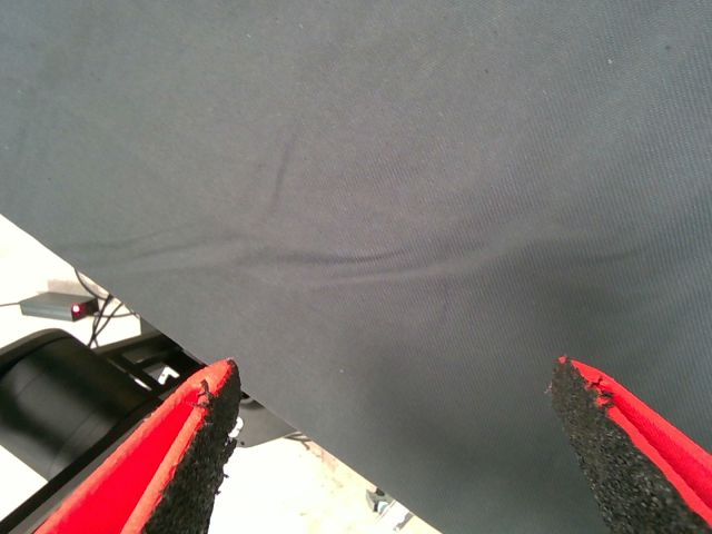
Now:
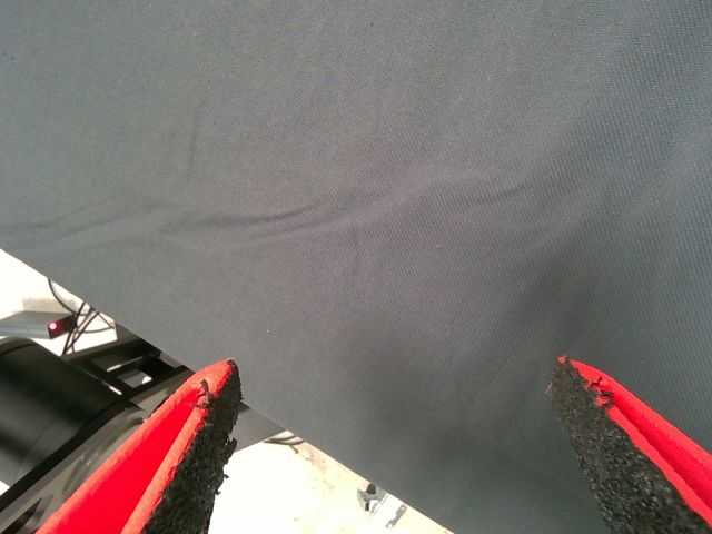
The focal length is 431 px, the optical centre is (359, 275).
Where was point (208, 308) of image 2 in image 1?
[280, 343]
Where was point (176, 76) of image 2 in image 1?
[269, 108]
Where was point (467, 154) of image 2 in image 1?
[576, 212]
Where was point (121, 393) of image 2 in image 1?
[151, 389]
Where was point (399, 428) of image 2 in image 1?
[471, 478]
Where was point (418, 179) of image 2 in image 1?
[520, 233]
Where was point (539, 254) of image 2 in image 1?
[642, 319]
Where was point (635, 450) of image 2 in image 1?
on the gripper
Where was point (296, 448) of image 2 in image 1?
[307, 445]
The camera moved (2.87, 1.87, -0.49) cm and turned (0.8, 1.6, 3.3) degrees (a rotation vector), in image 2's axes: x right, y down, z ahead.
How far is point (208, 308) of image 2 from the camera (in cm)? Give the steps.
Match in image 1: (280, 343)
Lens distortion: small
Corrected for the turn = (280, 343) rotated by (-0.8, -1.6, -3.3) degrees = (272, 354)
Disparity in x = 272 - 208 = 64 px
Pixels from centre = 272 - 359 = -87 px
Depth = (focal length * move right - pixels from centre * move ahead) / disparity = (431 * 2.87 - (-87) * (-0.49)) / 64 = (1236.97 - 42.63) / 64 = 1194.34 / 64 = 18.7 cm
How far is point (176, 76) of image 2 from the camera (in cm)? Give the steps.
Match in image 1: (269, 108)
Lens distortion: small
Corrected for the turn = (269, 108) rotated by (-0.8, -1.6, -3.3) degrees = (248, 120)
Disparity in x = 248 - 176 = 72 px
Pixels from centre = 248 - 359 = -111 px
Depth = (focal length * move right - pixels from centre * move ahead) / disparity = (431 * 2.87 - (-111) * (-0.49)) / 72 = (1236.97 - 54.39) / 72 = 1182.58 / 72 = 16.4 cm
